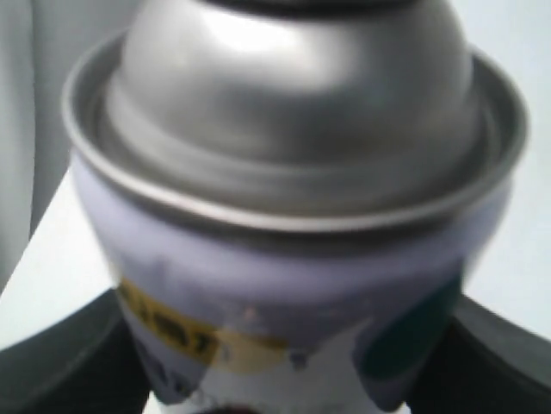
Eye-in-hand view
I'd like to know the distance between the point at x=64, y=155 and the point at x=53, y=163. (Unit: cm) Roughly is fine. Say it as you would aloud. -> Two centimetres.
So how far away from us is the point at x=21, y=144 in this picture? (Unit: cm) Roughly is fine. Say it as you would aloud. -> Sixty-two centimetres.
Tell me the distance between the camera and the point at x=549, y=162. (Unit: cm) Roughly is fine. Say it as you would aloud. -> Twenty centimetres.
whats closer to the camera the point at x=547, y=139 or the point at x=53, y=163 -> The point at x=547, y=139.
Which is at less depth: the point at x=64, y=155 or the point at x=541, y=229? -> The point at x=541, y=229.
From this vantage point, how far off is the point at x=27, y=180? (Unit: cm) Roughly is fine. Say it as you would aloud. -> Sixty-four centimetres.
How much is the distance from the point at x=21, y=144 to the point at x=547, y=139? (Unit: cm) Roughly is fine. Say it as you would aloud. -> Sixty-five centimetres.
